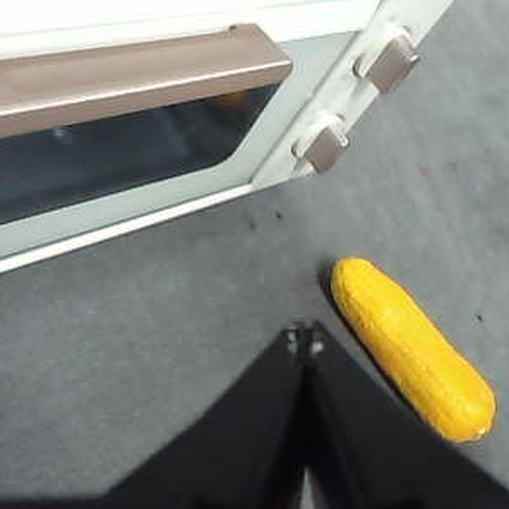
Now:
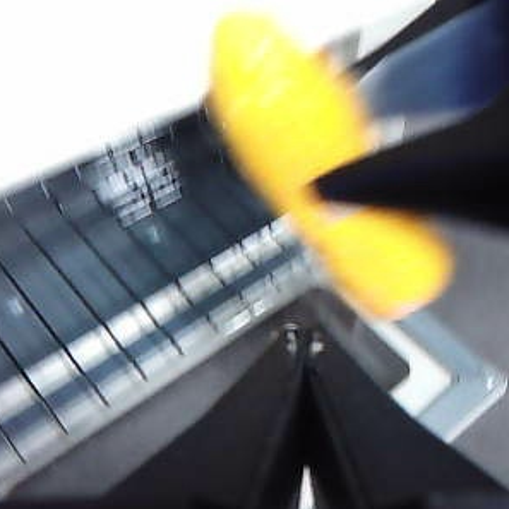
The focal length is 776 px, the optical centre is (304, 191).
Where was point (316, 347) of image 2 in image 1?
on the gripper
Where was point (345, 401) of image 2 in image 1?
on the gripper
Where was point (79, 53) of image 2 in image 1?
out of view
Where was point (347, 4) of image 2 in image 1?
out of view
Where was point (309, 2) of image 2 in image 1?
out of view
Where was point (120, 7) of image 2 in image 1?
out of view
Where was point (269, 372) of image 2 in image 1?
on the gripper
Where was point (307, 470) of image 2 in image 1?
on the gripper
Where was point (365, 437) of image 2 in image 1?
on the gripper
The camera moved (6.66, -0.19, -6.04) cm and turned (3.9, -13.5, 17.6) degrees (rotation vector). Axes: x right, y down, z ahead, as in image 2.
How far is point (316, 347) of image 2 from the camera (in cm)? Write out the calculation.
Same point in image 1: it moves with the camera, so can't triangulate
Depth: about 11.8 cm
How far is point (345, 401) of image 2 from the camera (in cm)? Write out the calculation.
Same point in image 1: it moves with the camera, so can't triangulate
Depth: about 9.9 cm
